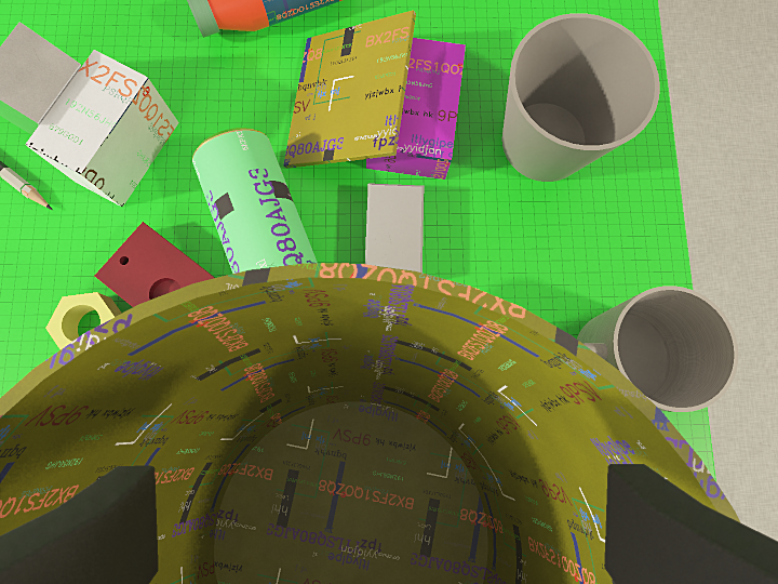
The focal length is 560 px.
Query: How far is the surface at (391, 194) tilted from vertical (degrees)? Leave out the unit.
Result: 90
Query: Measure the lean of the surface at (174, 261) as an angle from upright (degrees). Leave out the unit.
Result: 90
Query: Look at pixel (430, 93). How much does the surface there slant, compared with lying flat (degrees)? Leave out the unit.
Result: 0
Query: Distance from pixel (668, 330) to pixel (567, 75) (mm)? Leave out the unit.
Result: 188
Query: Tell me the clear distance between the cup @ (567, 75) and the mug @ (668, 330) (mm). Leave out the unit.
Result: 86
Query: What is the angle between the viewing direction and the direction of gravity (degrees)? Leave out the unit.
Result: 11
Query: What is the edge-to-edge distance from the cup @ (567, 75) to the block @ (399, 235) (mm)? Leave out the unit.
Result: 66
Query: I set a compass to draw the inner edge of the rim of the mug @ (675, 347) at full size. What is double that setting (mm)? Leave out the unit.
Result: 67
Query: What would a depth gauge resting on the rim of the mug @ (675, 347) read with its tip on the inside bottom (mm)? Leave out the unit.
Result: 67
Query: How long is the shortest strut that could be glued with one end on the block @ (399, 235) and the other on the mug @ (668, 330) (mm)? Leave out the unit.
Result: 87
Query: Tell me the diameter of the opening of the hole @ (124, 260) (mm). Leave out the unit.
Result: 6
